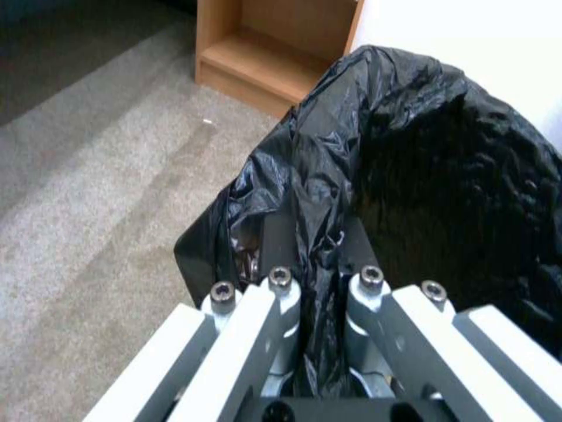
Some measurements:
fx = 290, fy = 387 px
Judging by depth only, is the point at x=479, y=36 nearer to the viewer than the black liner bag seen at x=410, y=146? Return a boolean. false
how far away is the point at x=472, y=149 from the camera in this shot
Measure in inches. Approximately 7.1 inches.
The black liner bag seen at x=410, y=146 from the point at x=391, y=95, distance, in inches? About 1.4 inches.
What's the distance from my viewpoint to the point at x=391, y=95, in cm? 14.5 centimetres, roughly.
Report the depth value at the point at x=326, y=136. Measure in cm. I'd estimate 11.9 centimetres.
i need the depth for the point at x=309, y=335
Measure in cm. The depth is 9.3 centimetres.
